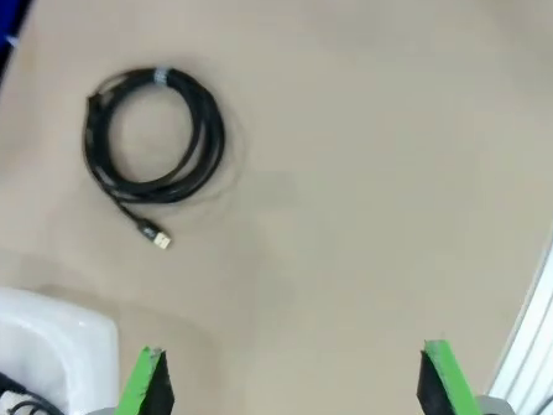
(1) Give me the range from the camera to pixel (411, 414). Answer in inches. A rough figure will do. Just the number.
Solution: 15
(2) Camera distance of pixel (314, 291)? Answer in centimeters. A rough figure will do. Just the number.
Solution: 39
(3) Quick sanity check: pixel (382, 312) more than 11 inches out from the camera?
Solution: yep
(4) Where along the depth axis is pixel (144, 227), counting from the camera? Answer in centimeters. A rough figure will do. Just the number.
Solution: 41
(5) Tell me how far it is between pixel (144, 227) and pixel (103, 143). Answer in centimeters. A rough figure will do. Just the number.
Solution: 9
